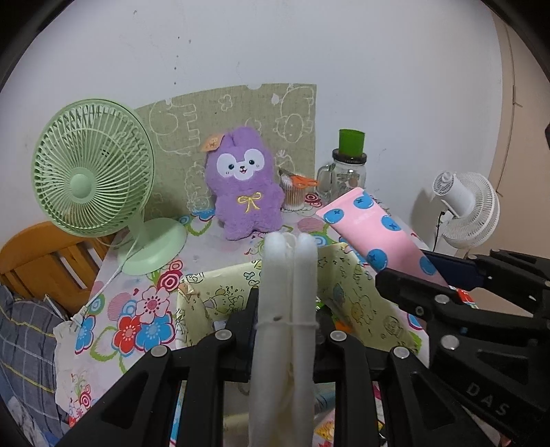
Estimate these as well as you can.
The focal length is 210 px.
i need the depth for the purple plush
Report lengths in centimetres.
Roughly 37.5cm from the viewpoint.

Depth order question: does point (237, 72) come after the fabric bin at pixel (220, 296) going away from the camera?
Yes

